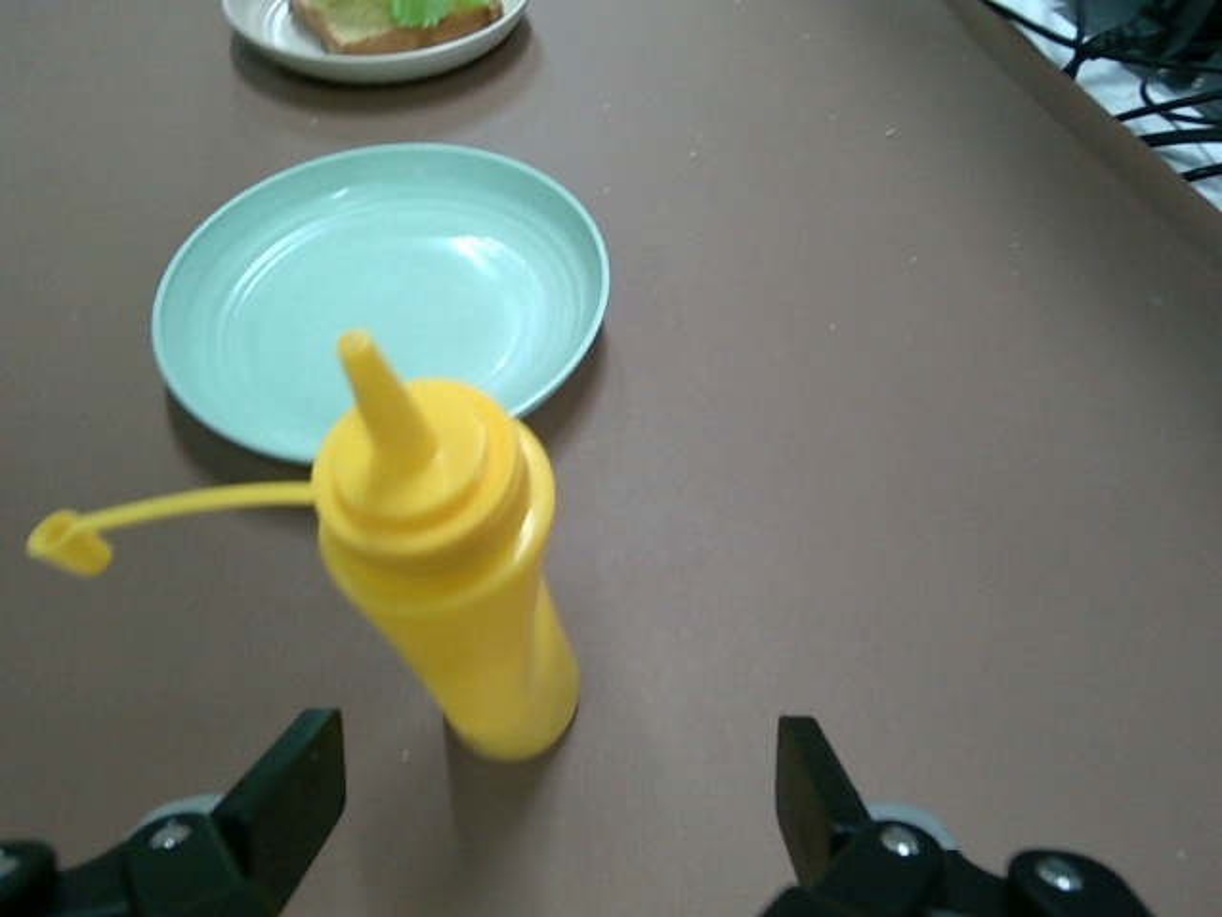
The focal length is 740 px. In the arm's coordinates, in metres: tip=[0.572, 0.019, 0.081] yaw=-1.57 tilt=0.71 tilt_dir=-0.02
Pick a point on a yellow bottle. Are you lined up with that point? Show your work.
Yellow bottle: pixel (430, 488)
Where the gripper would land if it went straight down: (577, 798)
Error right in the picture ≈ -0.021 m
Error up in the picture ≈ 0.025 m
Picture right, in the arm's axes = (cos(yaw), sin(yaw)) = (cos(-1.57), sin(-1.57)) = (0.001, -1.000)
Picture up, in the arm's axes = (-sin(yaw), cos(yaw)) = (1.000, 0.001)
Move = error right * picture right + error up * picture up = -0.021 * (0.001, -1.000) + 0.025 * (1.000, 0.001) = (0.025, 0.021) m
Goal = tip + move = (0.572, 0.019) + (0.025, 0.021) = (0.597, 0.040) m
Length of the move = sqrt(0.025^2 + 0.021^2) = 0.033 m
Lined up (within 0.02 m)? 0.033 >= 0.02, so no
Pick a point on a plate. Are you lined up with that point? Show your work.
Plate: pixel (451, 253)
Where the gripper would land if it went straight down: (577, 798)
Error right in the picture ≈ -0.064 m
Error up in the picture ≈ 0.250 m
Picture right, in the arm's axes = (cos(yaw), sin(yaw)) = (cos(-1.57), sin(-1.57)) = (0.001, -1.000)
Picture up, in the arm's axes = (-sin(yaw), cos(yaw)) = (1.000, 0.001)
Move = error right * picture right + error up * picture up = -0.064 * (0.001, -1.000) + 0.250 * (1.000, 0.001) = (0.250, 0.064) m
Goal = tip + move = (0.572, 0.019) + (0.250, 0.064) = (0.822, 0.083) m
Length of the move = sqrt(0.250^2 + 0.064^2) = 0.258 m
Lined up (within 0.02 m)? 0.258 >= 0.02, so no
